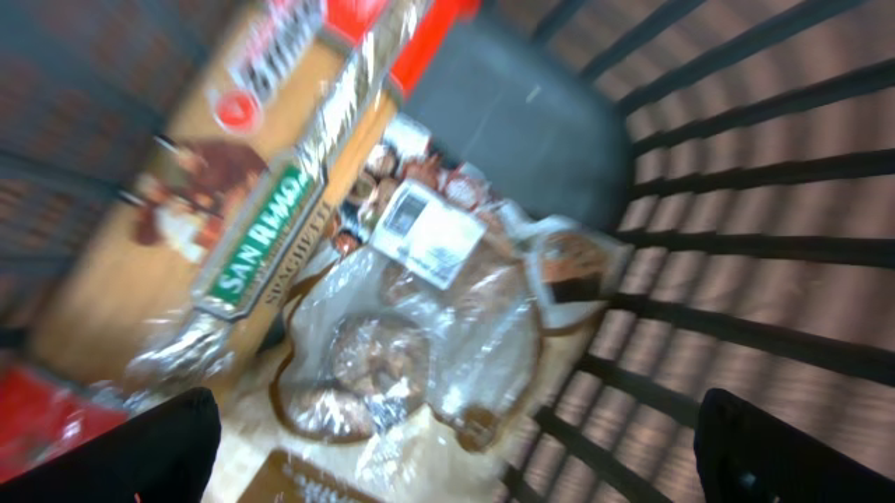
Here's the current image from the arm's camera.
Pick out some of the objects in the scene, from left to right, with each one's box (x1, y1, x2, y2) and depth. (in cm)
1. red food package: [0, 363, 127, 483], 18.3 cm
2. brown food package: [29, 8, 397, 391], 18.9 cm
3. spaghetti package: [31, 0, 428, 393], 19.3 cm
4. clear plastic food bag: [273, 242, 540, 451], 23.0 cm

